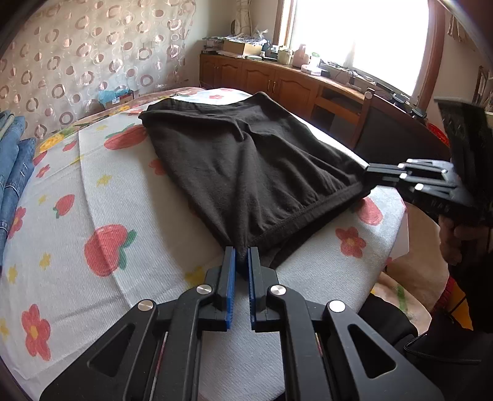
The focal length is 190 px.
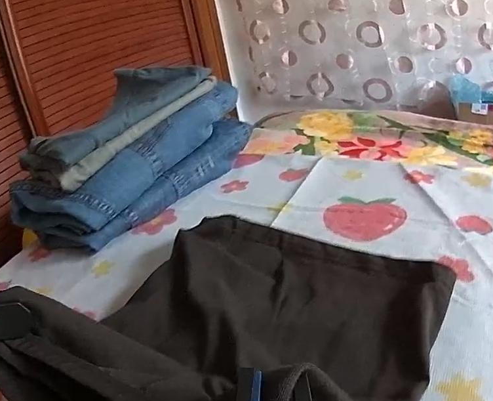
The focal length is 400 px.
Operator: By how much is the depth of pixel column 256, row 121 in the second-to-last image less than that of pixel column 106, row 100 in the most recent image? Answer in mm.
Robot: 855 mm.
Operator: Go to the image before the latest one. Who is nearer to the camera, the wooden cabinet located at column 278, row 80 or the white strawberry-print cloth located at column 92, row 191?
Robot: The white strawberry-print cloth.
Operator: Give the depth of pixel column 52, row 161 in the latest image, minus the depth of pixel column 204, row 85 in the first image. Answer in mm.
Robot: -1430 mm.
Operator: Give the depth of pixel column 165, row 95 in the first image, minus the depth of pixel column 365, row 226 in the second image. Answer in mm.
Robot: 737 mm.
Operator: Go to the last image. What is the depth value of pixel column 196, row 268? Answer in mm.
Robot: 304 mm.
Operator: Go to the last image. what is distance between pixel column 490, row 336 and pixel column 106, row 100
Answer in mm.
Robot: 1126 mm.
